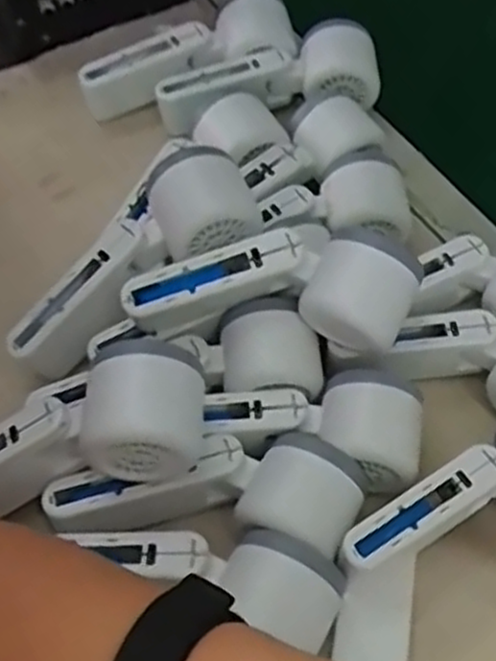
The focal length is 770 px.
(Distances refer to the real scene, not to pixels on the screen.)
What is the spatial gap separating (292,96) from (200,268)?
0.726ft

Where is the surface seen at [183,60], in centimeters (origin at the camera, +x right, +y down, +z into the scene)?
(-4.6, -19.8, 57.0)

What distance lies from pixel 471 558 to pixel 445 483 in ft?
0.17

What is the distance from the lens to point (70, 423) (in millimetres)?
392

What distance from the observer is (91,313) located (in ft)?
1.46

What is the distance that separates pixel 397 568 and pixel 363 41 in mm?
367

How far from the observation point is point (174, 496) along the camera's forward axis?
0.41 meters

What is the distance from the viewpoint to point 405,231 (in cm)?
50.7

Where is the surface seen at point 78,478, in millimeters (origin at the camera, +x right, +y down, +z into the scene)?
(-87, 77, 408)

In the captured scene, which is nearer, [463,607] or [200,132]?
[463,607]

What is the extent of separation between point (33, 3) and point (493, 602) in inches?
19.53

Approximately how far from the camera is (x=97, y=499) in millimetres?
396

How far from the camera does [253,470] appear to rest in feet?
1.36

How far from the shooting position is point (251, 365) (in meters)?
0.44

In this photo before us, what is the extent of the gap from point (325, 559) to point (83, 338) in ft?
0.61

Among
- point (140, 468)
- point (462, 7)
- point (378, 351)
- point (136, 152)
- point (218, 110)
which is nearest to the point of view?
point (140, 468)

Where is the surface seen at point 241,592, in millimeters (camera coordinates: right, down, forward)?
(-3, 126, 370)

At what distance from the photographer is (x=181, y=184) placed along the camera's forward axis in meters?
0.45

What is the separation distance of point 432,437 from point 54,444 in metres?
0.23

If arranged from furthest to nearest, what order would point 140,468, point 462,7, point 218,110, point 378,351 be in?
1. point 462,7
2. point 218,110
3. point 378,351
4. point 140,468

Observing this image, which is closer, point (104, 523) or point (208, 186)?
point (104, 523)

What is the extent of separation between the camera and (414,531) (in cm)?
38.3
